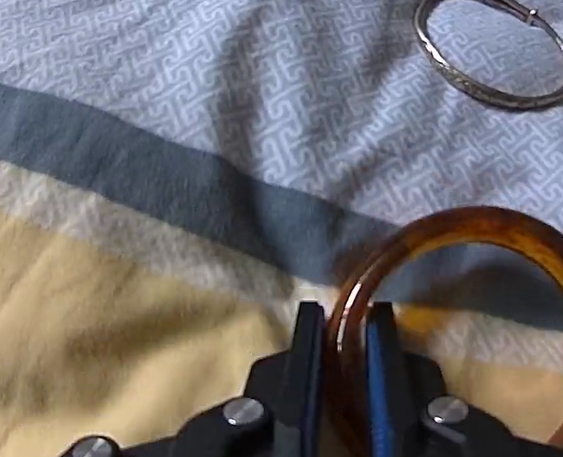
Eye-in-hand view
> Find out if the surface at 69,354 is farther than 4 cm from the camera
Yes.
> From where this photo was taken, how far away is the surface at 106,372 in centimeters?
10.6 cm.
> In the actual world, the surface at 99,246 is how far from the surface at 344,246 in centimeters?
6.3 cm.
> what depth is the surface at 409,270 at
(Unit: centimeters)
12.9 cm.
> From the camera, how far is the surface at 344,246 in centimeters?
12.9 cm.
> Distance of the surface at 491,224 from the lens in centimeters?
11.5 cm.
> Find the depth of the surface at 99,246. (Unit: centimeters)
11.8 cm.
